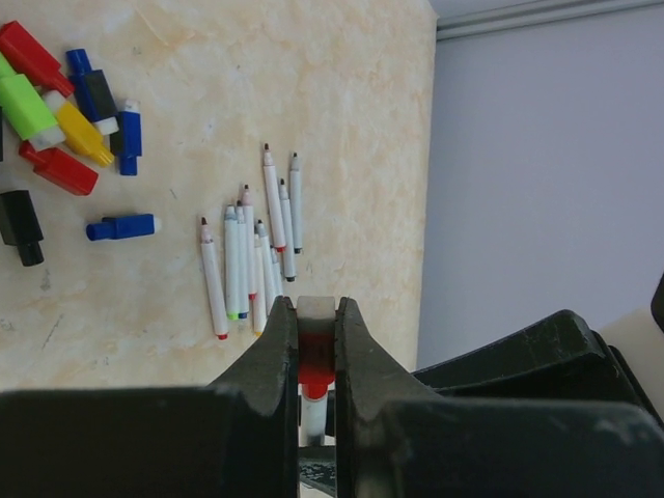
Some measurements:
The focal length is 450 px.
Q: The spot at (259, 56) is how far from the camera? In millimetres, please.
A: Estimated at 341mm.
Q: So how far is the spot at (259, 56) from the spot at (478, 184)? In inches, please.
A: Somewhere around 20.2in.
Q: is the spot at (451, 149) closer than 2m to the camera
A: yes
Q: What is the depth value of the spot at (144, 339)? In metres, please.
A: I'd say 0.264m.
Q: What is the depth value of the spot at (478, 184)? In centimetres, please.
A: Roughly 75.5cm from the viewpoint.
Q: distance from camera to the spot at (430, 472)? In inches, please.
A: Roughly 1.2in.
